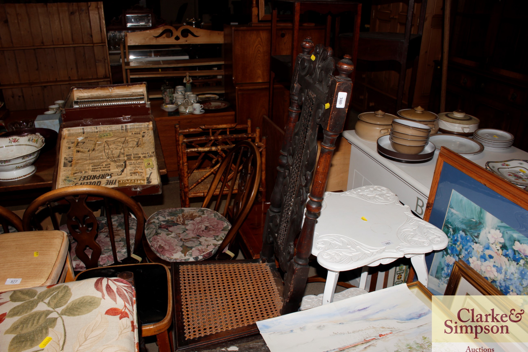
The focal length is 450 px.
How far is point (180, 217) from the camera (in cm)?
234.8
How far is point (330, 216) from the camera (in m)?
1.740
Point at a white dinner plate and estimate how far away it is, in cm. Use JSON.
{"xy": [457, 143], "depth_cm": 198.7}
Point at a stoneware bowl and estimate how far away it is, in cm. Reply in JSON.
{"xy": [410, 128], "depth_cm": 189.1}
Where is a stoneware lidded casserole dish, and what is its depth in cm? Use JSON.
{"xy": [458, 123], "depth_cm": 206.5}
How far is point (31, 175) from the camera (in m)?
2.255
